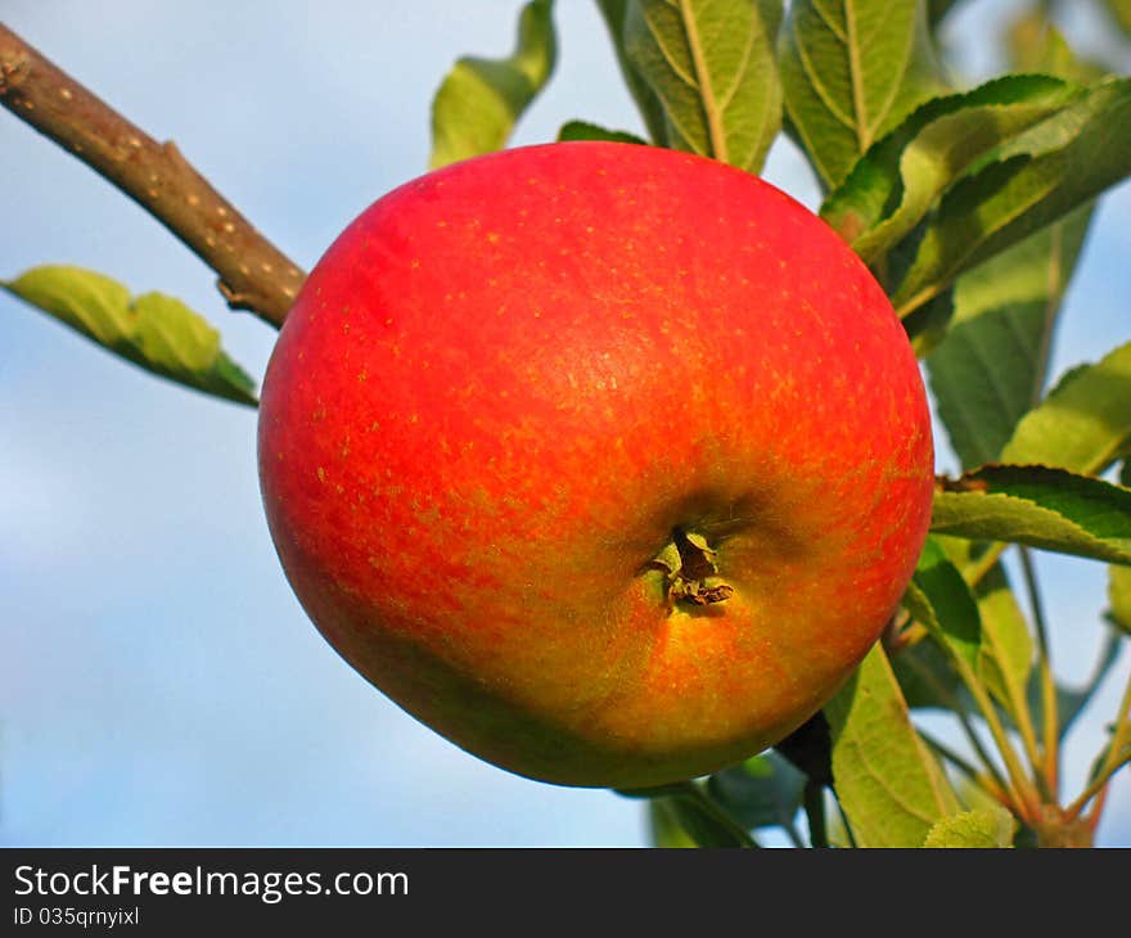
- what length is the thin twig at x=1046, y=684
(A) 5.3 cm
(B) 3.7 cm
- B
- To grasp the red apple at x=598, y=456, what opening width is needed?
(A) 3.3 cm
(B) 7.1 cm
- B
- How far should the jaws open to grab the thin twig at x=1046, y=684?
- 0.2 cm
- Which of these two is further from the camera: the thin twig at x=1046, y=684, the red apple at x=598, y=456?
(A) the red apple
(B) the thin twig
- B
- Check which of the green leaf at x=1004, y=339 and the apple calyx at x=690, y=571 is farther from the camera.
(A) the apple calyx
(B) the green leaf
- B
